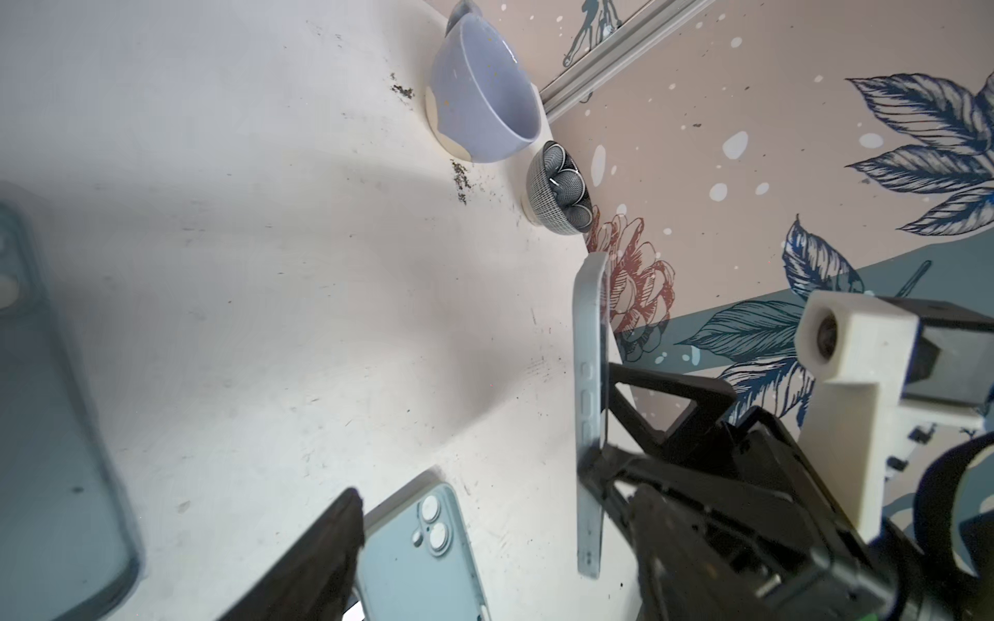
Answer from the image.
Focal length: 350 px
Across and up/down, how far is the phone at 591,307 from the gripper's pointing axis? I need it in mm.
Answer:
right 40 mm and up 25 mm
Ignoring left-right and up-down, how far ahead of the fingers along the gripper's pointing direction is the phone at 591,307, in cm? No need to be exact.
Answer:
about 6 cm
